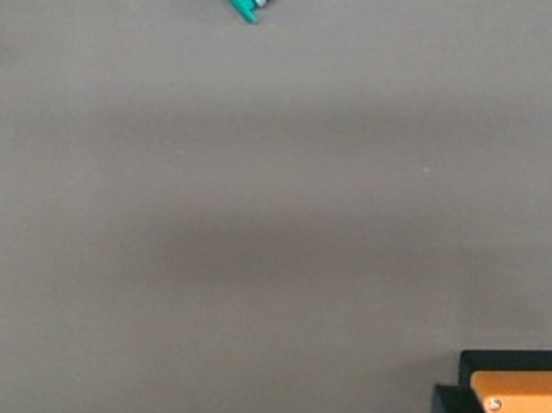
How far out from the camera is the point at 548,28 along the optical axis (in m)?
0.52

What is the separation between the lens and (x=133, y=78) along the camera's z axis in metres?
0.52

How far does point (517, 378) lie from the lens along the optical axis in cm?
54.8

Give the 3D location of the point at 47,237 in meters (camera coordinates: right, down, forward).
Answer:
(-0.155, 0.020, 0.553)

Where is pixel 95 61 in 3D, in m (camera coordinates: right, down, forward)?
(-0.118, -0.095, 0.520)

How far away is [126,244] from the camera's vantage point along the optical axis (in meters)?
0.56

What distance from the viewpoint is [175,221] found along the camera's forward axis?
0.55 meters

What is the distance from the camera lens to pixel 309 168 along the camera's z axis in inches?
21.37

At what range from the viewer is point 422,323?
0.58 meters

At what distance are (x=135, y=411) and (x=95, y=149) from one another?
19.1 centimetres

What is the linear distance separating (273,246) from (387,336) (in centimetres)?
10.2

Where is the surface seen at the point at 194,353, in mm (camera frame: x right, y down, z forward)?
(-57, 100, 579)

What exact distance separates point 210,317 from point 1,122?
0.19m

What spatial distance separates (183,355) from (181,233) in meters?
0.09

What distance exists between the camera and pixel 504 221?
0.56m

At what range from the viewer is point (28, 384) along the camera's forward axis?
58.3cm
